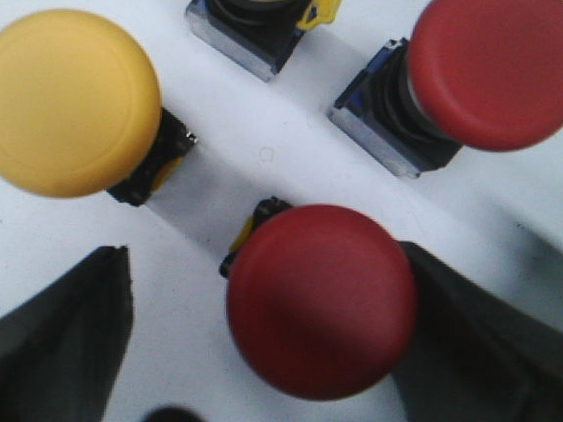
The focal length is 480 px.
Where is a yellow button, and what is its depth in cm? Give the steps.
Pixel: (64, 96)
Edge pixels: (63, 10), (63, 196)
Size in pixels = 196 - 10 = 186 px
Real size: about 3.7 cm
Distance = focal length * real size / size in pixels = 480 * 3.7 / 186 = 9.5 cm
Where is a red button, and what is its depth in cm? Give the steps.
Pixel: (321, 298)
Edge pixels: (321, 206), (321, 399)
Size in pixels = 399 - 206 = 193 px
Real size: about 3.7 cm
Distance = focal length * real size / size in pixels = 480 * 3.7 / 193 = 9.2 cm
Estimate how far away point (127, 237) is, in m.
0.168
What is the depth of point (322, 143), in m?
0.174
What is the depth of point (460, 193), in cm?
17.5
